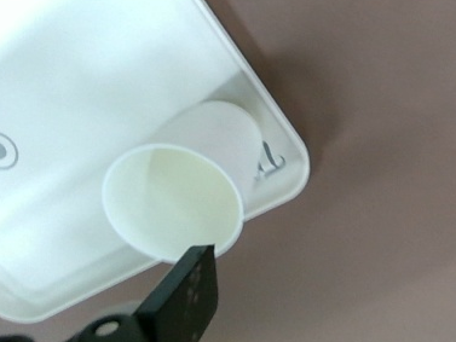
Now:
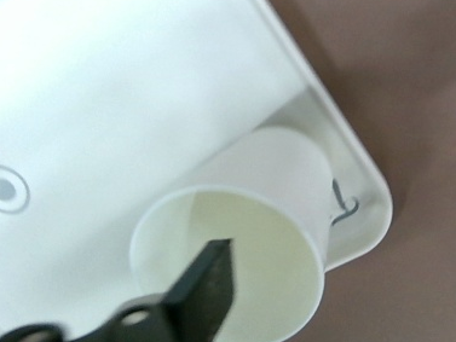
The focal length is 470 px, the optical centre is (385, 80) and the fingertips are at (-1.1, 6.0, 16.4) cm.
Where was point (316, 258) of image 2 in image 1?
[240, 206]
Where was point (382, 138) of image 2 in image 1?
[302, 110]
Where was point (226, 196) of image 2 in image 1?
[177, 154]
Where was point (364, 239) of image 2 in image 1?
[287, 189]
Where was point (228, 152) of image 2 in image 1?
[178, 120]
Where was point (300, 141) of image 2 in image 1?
[236, 113]
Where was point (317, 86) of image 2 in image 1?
[248, 70]
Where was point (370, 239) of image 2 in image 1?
[292, 190]
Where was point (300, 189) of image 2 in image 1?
[234, 152]
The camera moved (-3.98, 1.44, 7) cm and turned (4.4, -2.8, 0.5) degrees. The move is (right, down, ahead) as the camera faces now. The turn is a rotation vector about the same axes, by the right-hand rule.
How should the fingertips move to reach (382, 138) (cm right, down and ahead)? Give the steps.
In image 1: (302, 110)
Lens distortion: small
Without the rotation = (302, 110) rotated by (-4.4, 2.8, -0.5) degrees = (325, 147)
Parallax in x = 325 − 382 = -57 px
Pixels from centre = 325 − 385 = -60 px
Depth = (focal length × move right − pixels from centre × move ahead) ÷ parallax = (470 × (-3.98) − (-60) × 7) ÷ (-57) = (-1870.6 − (-420)) ÷ (-57) = -1450.6 ÷ (-57) = 25.4 cm
Right of the camera = (x − centre x) × depth ÷ focal length = (382 − 385) × 25.4 ÷ 470 = -0.2 cm
Down from the camera = (y − centre y) × depth ÷ focal length = (138 − 80) × 25.4 ÷ 470 = 3.1 cm
Offset = (right, down, depth) − fingertips = (-0.2, 3.1, 25.4) − (-1.1, 6.0, 16.4) = (0.9, -2.9, 9.0) cm
Between the fingers? no
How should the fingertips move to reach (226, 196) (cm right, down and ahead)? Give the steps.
In image 1: (177, 154)
Lens distortion: small
Without the rotation = (177, 154) rotated by (-4.4, 2.8, -0.5) degrees = (202, 191)
Parallax in x = 202 − 226 = -24 px
Pixels from centre = 202 − 385 = -183 px
Depth = (focal length × move right − pixels from centre × move ahead) ÷ parallax = (470 × (-3.98) − (-183) × 7) ÷ (-24) = (-1870.6 − (-1281)) ÷ (-24) = -589.6 ÷ (-24) = 24.6 cm
Right of the camera = (x − centre x) × depth ÷ focal length = (226 − 385) × 24.6 ÷ 470 = -8.3 cm
Down from the camera = (y − centre y) × depth ÷ focal length = (196 − 80) × 24.6 ÷ 470 = 6.1 cm
Offset = (right, down, depth) − fingertips = (-8.3, 6.1, 24.6) − (-1.1, 6.0, 16.4) = (-7.2, 0.1, 8.2) cm
Between the fingers? no
